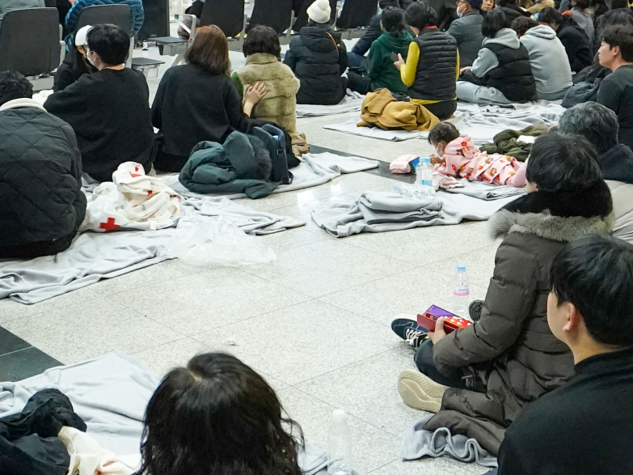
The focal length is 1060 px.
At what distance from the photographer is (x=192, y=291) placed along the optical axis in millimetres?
5134

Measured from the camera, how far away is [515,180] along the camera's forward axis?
22.2 feet

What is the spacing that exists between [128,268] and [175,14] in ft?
34.0

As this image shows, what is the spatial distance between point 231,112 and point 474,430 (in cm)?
389

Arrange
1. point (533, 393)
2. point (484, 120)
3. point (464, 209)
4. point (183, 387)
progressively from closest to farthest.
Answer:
1. point (183, 387)
2. point (533, 393)
3. point (464, 209)
4. point (484, 120)

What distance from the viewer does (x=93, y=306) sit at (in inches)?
195

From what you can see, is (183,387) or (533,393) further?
(533,393)

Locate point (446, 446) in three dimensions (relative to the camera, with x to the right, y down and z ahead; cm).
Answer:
(43, 69, 349)

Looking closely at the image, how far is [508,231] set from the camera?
3.49 metres

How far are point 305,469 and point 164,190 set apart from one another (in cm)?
313

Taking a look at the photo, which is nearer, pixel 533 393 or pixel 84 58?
pixel 533 393

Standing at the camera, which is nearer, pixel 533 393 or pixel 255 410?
pixel 255 410

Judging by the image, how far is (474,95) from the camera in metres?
9.56

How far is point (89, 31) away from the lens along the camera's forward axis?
635cm

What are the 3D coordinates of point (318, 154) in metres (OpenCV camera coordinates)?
(0.02, -0.60, 7.70)

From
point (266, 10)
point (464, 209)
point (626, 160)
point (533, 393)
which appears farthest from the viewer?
point (266, 10)

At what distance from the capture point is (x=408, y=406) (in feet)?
12.7

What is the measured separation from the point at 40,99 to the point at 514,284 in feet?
20.4

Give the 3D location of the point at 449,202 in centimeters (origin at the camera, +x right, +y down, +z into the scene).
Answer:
(84, -22, 657)

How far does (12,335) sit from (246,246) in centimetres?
143

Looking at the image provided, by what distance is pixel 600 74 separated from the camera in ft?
27.2

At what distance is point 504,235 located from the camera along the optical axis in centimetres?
353

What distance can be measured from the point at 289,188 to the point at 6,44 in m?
2.96
